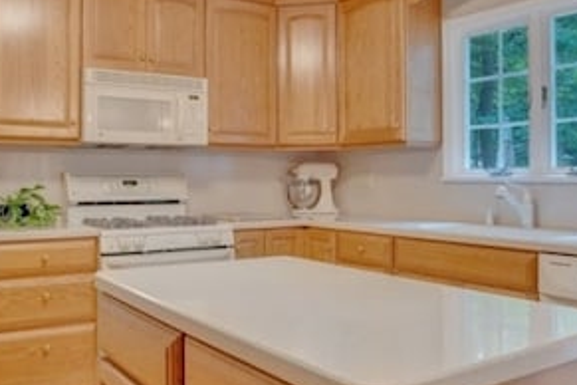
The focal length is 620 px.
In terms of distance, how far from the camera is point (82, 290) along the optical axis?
3.01m

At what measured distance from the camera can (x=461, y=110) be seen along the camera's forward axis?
374cm

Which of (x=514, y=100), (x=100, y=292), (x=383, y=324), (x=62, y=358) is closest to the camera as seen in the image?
(x=383, y=324)

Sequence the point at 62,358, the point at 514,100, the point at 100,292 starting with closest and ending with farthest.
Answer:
the point at 100,292, the point at 62,358, the point at 514,100

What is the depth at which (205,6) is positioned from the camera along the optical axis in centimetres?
371

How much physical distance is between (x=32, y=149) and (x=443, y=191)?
7.87 feet

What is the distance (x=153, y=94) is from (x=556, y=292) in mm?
2242

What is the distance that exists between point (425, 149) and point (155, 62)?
5.58 feet

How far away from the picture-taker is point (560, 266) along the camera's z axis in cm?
248

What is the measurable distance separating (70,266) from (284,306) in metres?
2.00

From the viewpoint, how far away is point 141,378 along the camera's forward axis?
4.51 ft

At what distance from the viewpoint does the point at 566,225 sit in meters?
3.14

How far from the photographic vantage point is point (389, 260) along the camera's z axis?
3212 millimetres

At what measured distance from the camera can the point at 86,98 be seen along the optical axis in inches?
128

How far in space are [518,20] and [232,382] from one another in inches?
115

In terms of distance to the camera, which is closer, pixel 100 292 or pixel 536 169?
pixel 100 292

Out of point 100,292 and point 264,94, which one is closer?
point 100,292

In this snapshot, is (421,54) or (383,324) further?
(421,54)

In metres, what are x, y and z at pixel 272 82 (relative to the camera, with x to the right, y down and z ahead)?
(-0.11, -0.72, 4.02)

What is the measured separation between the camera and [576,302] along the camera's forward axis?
245 centimetres

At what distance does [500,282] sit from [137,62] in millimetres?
2193

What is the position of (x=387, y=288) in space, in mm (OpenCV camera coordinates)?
(230, 229, 1515)

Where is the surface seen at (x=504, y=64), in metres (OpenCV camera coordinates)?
(1.17, -0.70, 3.52)
